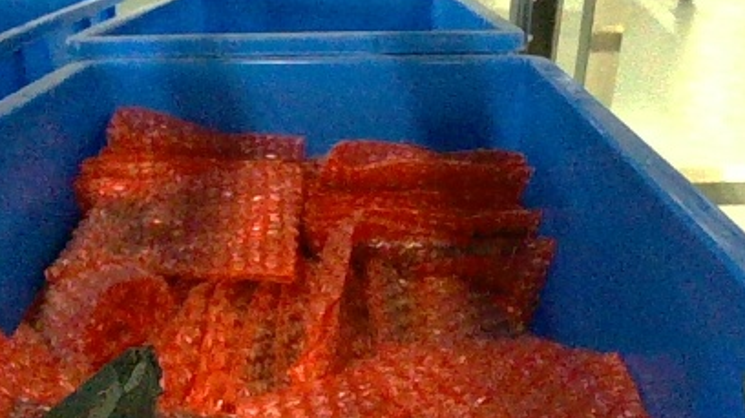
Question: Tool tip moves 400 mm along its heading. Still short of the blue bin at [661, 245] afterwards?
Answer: no

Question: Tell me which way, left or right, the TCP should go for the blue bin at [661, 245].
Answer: right

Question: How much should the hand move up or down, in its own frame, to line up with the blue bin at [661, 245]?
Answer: 89 mm down

